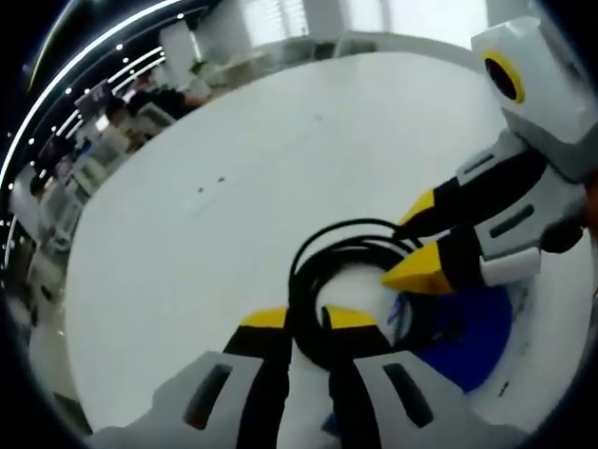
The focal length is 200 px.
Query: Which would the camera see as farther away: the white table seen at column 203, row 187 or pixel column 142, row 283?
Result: white table seen at column 203, row 187
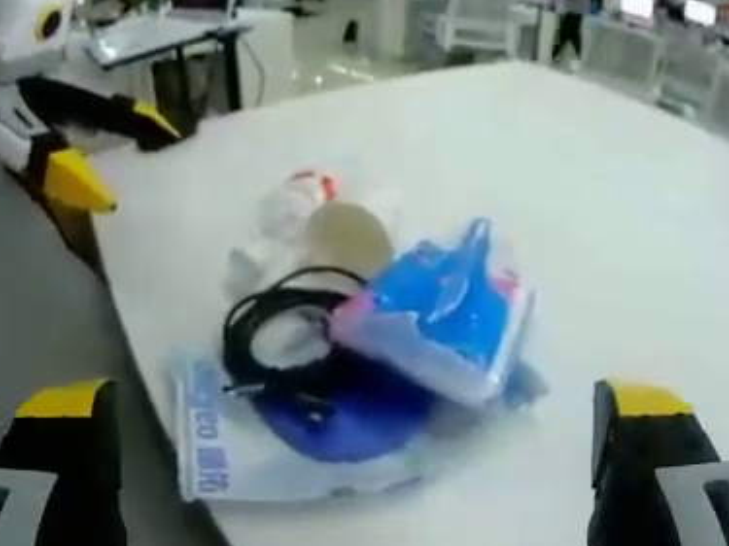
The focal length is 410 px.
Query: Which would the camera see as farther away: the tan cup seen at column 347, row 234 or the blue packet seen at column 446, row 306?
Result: tan cup
